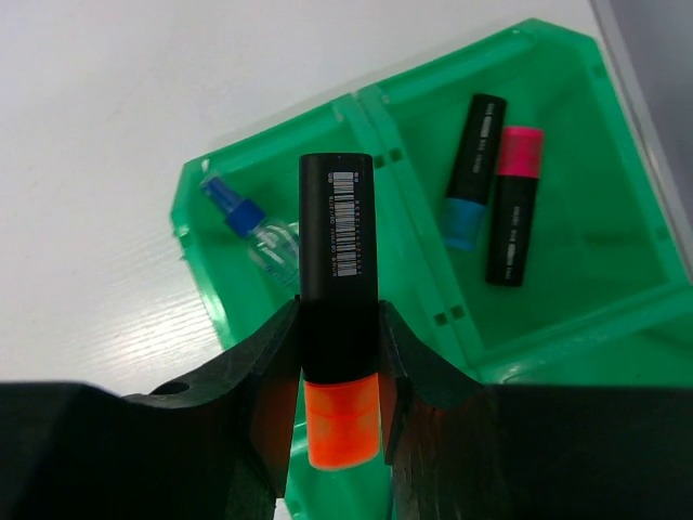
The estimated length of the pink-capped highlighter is 10.5 cm.
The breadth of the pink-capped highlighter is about 2.5 cm.
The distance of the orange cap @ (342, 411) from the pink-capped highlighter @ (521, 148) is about 21.5 cm.
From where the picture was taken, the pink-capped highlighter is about 27.7 cm away.
